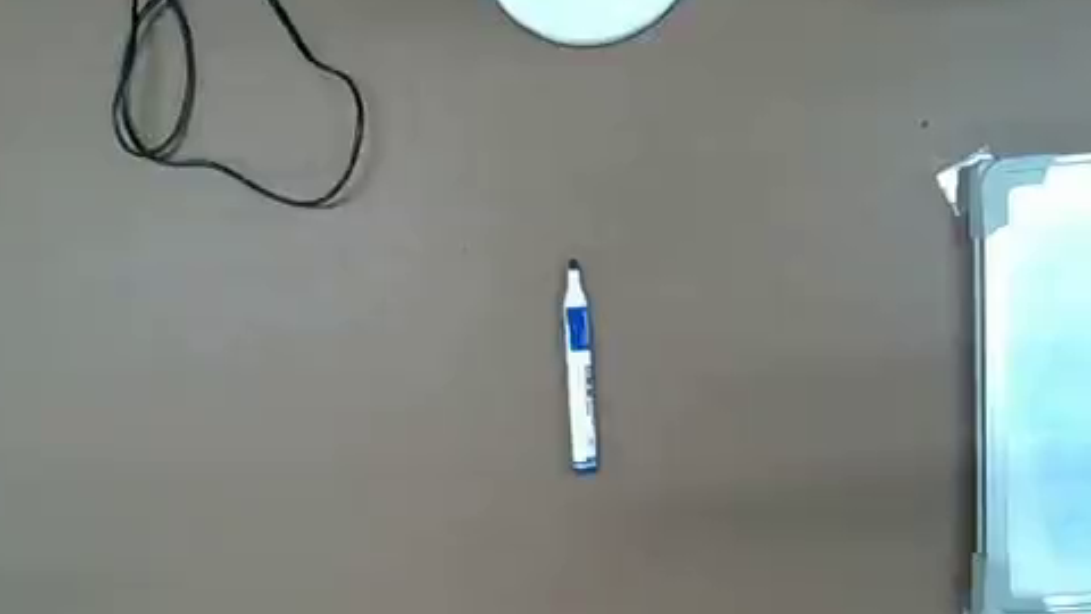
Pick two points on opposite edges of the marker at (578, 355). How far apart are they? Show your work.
Physical size ≈ 13.7 cm
Opposite edges: (574, 260), (585, 473)
Apparent size = √((585 - 574)² + (473 - 260)²) = 213 px
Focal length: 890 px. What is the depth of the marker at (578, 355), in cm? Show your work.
Distance = focal length × physical size / apparent size = 890 × 13.7 / 213 = 57.2 cm
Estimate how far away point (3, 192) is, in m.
0.580
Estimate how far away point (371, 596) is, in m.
0.599
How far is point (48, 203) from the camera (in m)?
0.580
